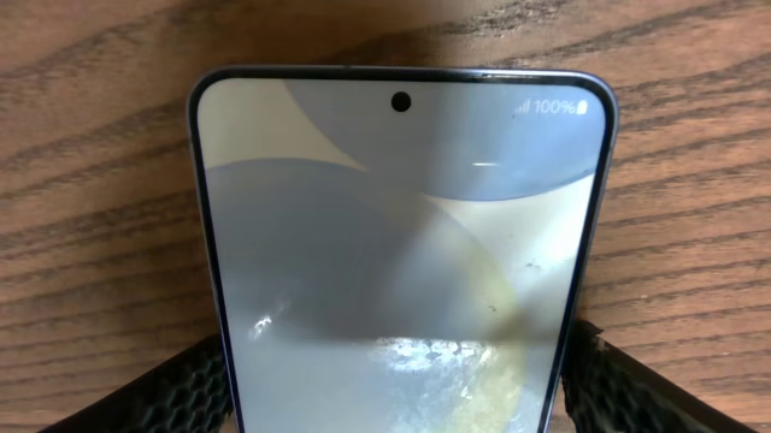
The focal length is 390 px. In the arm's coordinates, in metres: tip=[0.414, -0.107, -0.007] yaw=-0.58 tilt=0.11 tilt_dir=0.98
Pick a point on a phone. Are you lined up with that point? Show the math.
Phone: pixel (400, 182)
Going straight down, the gripper lands at: (382, 355)
Error right in the picture ≈ 0.003 m
Error up in the picture ≈ 0.046 m
Picture right, in the arm's axes = (cos(yaw), sin(yaw)) = (cos(-0.58), sin(-0.58)) = (0.836, -0.548)
Picture up, in the arm's axes = (-sin(yaw), cos(yaw)) = (0.548, 0.836)
Move = error right * picture right + error up * picture up = 0.003 * (0.836, -0.548) + 0.046 * (0.548, 0.836) = (0.028, 0.037) m
Goal = tip + move = (0.414, -0.107) + (0.028, 0.037) = (0.442, -0.070) m
Distance to move = sqrt(0.028^2 + 0.037^2) = 0.046 m
Lined up (within 0.02 m)? 0.046 >= 0.02, so no
